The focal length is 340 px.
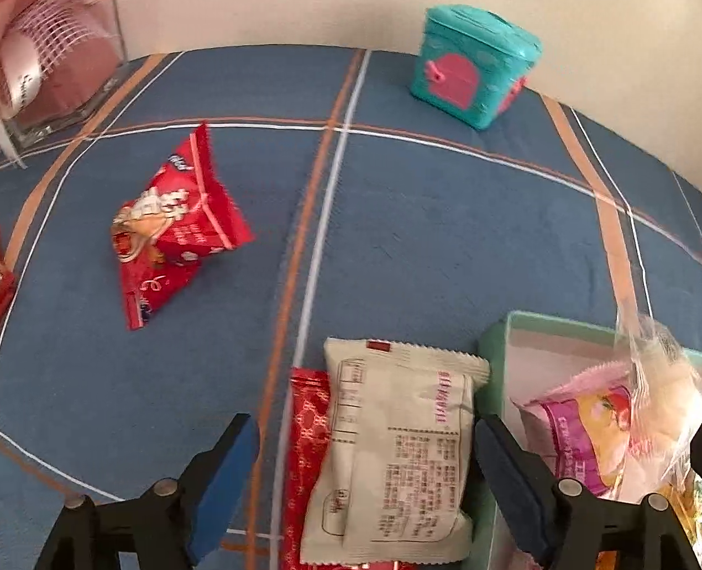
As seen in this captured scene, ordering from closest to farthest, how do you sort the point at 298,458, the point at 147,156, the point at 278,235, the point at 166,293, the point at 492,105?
1. the point at 298,458
2. the point at 166,293
3. the point at 278,235
4. the point at 147,156
5. the point at 492,105

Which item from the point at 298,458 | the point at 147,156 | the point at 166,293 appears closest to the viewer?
the point at 298,458

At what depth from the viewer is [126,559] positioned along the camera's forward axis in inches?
3.48

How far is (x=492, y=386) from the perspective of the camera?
119 mm

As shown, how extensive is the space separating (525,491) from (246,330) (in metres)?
0.124

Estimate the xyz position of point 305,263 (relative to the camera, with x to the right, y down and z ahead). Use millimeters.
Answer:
(-21, -10, 161)

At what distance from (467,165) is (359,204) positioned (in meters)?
0.084

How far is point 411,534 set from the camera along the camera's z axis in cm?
9.1

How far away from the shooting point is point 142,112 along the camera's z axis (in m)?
0.216

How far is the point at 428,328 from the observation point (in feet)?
0.496

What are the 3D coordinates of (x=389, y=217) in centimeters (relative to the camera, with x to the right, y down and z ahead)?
(2.0, -3.6, 17.6)

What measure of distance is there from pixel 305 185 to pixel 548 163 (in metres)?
0.189

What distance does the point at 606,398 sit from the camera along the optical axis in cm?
9.8

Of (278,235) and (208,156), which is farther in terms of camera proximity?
(278,235)

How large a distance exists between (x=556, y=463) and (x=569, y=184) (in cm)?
21.2

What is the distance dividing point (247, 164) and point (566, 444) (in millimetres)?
208

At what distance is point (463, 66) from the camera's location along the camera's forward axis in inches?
7.77

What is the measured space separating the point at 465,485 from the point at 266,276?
0.411ft

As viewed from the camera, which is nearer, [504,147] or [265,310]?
[265,310]

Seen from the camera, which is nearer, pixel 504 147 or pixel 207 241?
pixel 207 241

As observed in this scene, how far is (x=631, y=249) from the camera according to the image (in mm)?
196

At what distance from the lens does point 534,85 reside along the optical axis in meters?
0.290

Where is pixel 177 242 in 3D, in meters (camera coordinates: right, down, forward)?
(-0.068, -0.018, 0.120)
